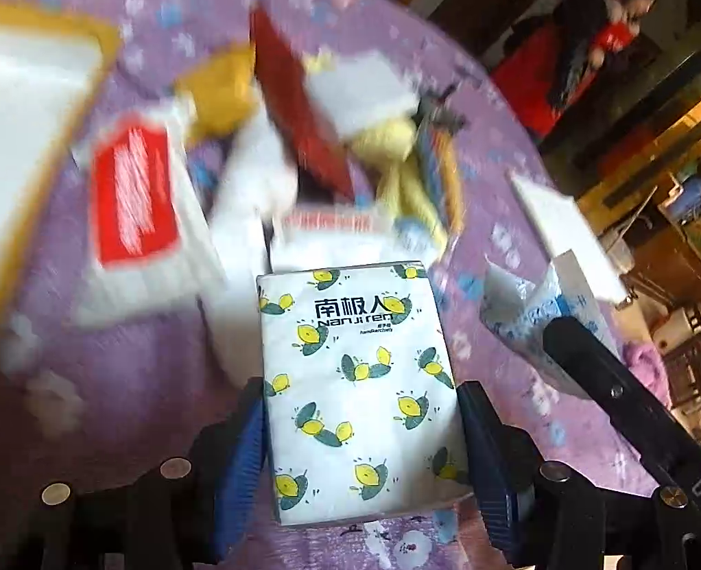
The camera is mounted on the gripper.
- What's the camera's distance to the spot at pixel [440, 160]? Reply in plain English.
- 28.4 cm or so.
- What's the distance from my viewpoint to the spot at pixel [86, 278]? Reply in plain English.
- Somewhere near 16.2 cm.
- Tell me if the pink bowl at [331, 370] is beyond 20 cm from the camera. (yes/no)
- I'd need a view that shows the pink bowl, and this one doesn't.
